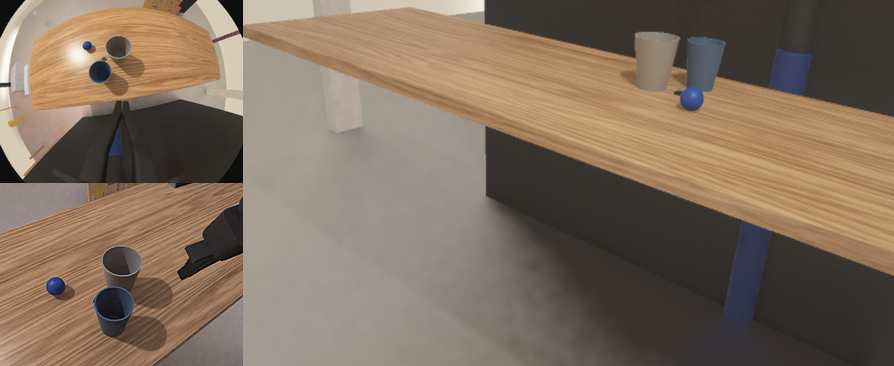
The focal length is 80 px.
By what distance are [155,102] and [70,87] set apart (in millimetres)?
1176

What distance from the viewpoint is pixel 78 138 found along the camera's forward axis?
0.57m

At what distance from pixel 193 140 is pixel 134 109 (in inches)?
36.12

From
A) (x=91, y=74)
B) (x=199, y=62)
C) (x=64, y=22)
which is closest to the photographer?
(x=91, y=74)

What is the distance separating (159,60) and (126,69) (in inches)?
6.54

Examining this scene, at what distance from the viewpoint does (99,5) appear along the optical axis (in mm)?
1004

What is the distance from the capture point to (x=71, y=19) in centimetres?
30.3

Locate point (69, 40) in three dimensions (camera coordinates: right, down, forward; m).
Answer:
(-0.276, -0.268, 0.318)

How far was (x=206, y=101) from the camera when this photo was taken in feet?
4.21

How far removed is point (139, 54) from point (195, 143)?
23.93 inches

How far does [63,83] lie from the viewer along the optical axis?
335mm

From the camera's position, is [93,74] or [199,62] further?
[199,62]

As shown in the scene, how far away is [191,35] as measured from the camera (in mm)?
344

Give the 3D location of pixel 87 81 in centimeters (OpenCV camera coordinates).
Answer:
(-15.0, -4.5, 34.1)

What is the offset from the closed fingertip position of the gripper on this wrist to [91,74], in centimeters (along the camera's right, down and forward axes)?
(-10.2, -7.4, 13.9)

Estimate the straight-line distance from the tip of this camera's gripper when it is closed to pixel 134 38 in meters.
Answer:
0.35

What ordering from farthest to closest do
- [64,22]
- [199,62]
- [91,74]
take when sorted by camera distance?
1. [199,62]
2. [64,22]
3. [91,74]

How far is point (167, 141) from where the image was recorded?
409 mm

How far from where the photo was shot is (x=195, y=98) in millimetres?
1247

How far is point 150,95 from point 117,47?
1019 millimetres

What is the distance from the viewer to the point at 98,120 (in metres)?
0.98

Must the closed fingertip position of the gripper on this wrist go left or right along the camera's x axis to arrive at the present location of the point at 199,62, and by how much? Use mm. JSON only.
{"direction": "right", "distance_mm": 540}

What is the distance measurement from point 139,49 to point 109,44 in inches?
5.98

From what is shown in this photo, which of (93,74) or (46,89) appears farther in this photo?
(46,89)

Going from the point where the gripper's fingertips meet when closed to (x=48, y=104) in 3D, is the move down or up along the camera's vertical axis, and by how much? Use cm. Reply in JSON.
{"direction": "down", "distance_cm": 5.9}

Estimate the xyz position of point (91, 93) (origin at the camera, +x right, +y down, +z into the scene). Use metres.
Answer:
(-0.133, 0.007, 0.345)

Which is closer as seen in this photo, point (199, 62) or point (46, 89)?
point (46, 89)
